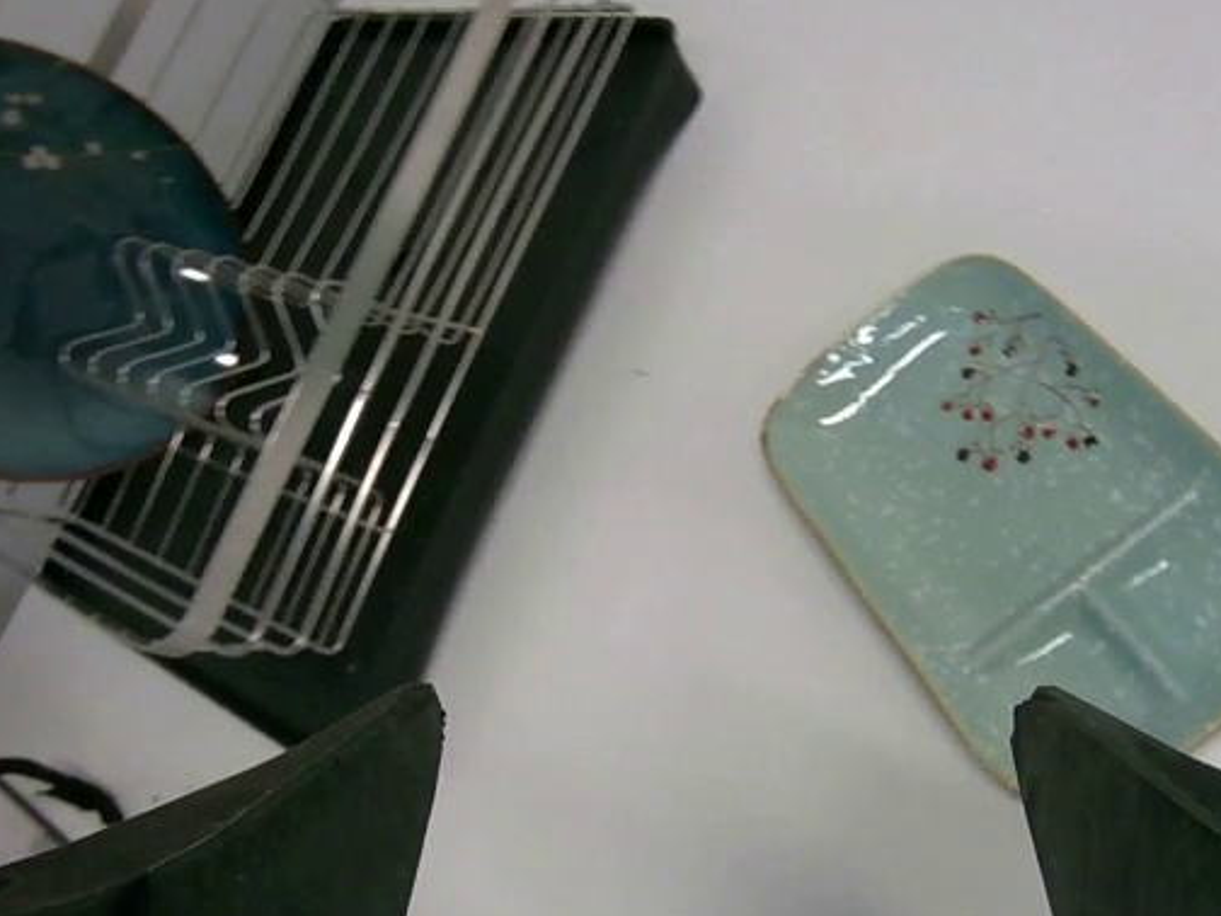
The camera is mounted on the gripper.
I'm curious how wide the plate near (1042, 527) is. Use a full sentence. The plate near (1042, 527) is approximately 0.138 metres in width.
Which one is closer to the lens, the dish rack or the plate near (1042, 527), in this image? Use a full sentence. From the camera's viewpoint, the closer of the dish rack and the plate near (1042, 527) is the plate.
